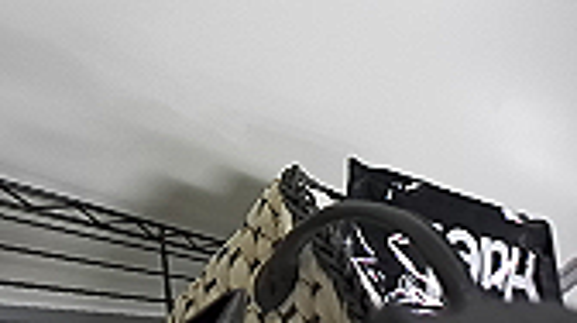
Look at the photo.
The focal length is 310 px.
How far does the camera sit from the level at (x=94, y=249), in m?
0.368 m

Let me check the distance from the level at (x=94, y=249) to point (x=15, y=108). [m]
0.178 m

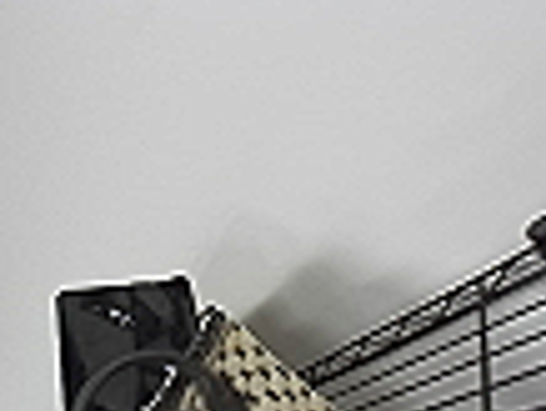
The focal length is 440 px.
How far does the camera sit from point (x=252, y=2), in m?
0.362 m

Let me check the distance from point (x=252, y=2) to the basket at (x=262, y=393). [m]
0.321 m

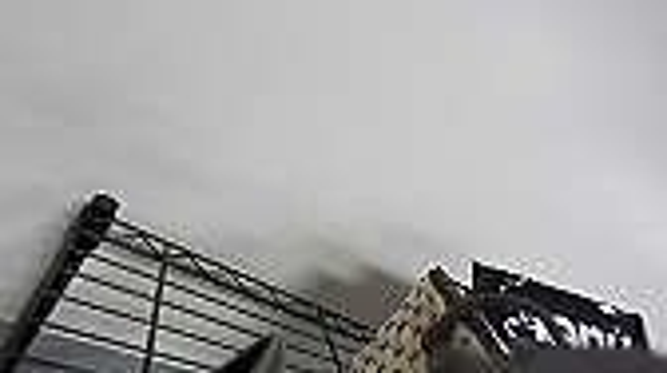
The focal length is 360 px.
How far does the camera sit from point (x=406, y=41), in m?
0.437 m

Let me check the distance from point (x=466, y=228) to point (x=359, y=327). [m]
0.249 m

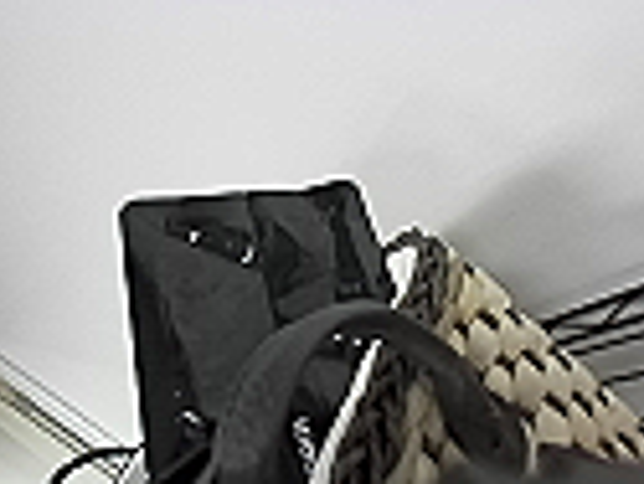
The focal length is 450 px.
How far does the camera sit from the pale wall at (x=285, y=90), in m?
0.349 m

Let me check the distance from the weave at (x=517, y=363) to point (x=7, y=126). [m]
0.627 m

